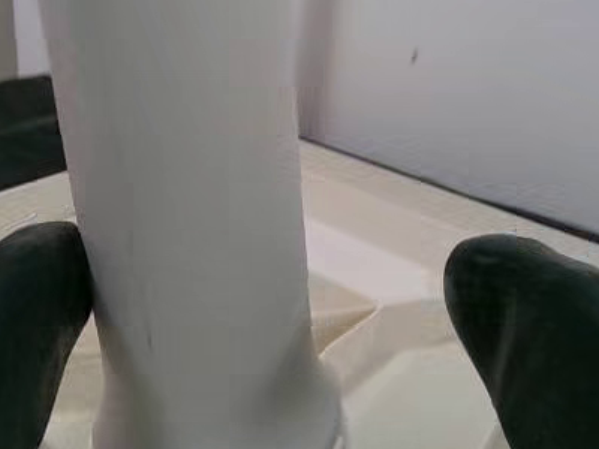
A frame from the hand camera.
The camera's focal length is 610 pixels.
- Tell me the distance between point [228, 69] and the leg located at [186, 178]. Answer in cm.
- 1.5 cm
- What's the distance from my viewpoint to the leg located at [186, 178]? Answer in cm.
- 7.7 cm
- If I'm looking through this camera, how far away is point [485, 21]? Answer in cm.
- 45.0 cm
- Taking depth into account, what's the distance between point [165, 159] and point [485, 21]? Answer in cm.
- 42.7 cm
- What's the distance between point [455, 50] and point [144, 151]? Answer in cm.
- 43.1 cm
